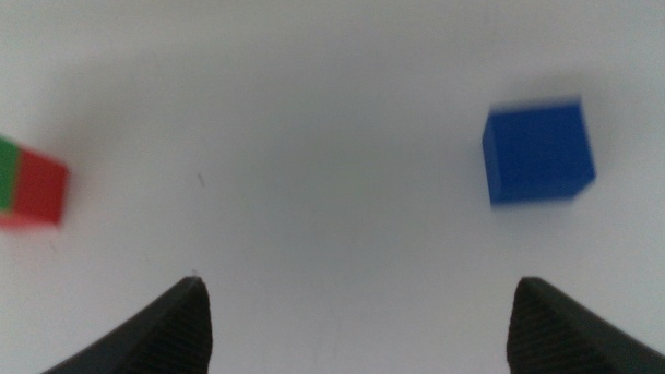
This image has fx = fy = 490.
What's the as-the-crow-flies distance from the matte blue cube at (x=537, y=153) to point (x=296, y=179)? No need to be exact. That's roughly 160 millimeters.
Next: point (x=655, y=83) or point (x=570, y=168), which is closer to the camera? Point (x=570, y=168) sits closer.
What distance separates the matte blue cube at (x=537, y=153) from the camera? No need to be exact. I'd say 284 millimeters.
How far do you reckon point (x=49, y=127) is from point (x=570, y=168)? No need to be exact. Straight line: 386 millimeters.
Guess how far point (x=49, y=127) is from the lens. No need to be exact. I'd say 401 millimeters.
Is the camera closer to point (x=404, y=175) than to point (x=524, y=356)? no
